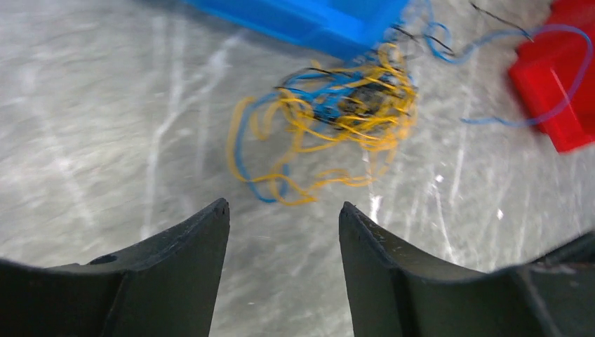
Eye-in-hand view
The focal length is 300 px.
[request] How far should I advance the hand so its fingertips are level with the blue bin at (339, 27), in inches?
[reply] 4.2 inches
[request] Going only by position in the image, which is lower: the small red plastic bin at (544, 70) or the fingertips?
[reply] the fingertips
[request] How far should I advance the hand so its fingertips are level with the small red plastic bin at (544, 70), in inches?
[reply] 7.5 inches
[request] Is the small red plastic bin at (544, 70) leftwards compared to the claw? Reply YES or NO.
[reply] NO
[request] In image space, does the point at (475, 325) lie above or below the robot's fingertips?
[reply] below
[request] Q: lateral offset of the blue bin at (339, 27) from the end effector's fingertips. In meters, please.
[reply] 0.032 meters right
